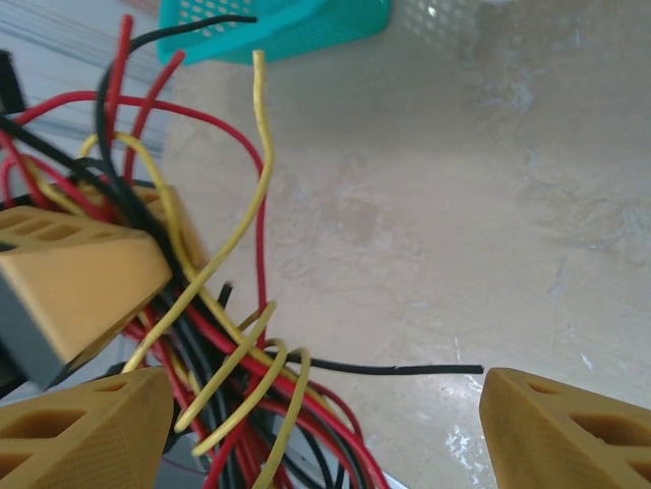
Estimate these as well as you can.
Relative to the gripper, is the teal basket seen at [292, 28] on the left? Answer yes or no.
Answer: Yes.
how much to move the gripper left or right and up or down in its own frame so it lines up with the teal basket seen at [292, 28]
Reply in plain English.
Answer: The sideways and vertical offset from the gripper's axis to the teal basket seen at [292, 28] is 2.6 cm left and 8.1 cm up.
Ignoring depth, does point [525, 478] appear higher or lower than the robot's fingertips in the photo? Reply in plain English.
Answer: In the photo, point [525, 478] appears lower than the robot's fingertips.
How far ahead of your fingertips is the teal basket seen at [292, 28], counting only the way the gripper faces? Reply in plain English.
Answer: Only counting the approach direction, the teal basket seen at [292, 28] is forward of the fingertip plane by 26.2 cm.
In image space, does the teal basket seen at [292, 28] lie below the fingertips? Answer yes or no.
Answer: No.
